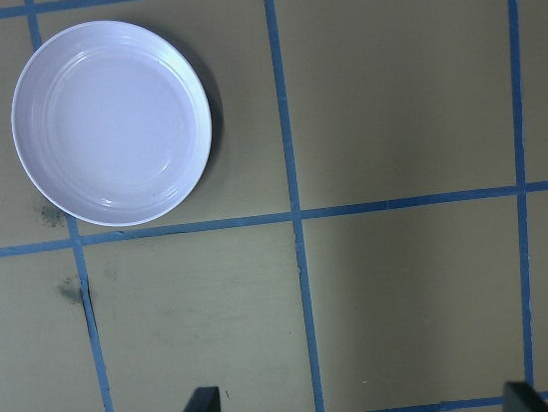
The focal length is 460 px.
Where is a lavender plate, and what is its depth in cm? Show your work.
Location: (111, 123)
Endpoints: (111, 21), (111, 226)
Span in pixels = 226 - 21 = 205 px
Physical span ≈ 20.1 cm
Distance from the camera = focal length · physical span / span in pixels = 460 · 20.1 / 205 = 45.1 cm
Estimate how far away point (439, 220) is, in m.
0.496
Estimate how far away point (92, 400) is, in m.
0.530
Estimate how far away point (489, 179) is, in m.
0.488
